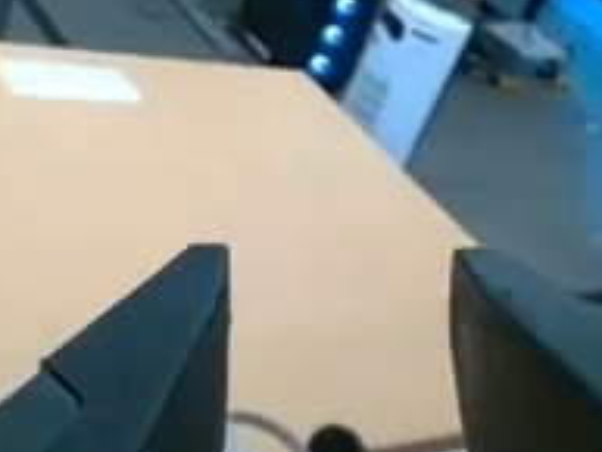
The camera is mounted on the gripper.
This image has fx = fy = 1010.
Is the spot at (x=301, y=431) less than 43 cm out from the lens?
No

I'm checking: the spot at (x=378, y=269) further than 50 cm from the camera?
Yes

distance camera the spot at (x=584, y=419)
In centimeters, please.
The depth is 7.5 cm.

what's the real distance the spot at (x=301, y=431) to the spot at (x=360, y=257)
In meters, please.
0.343 m or so.

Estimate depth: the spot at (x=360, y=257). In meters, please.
About 1.215 m.

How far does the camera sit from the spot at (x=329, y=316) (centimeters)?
I'd say 108.4 cm.

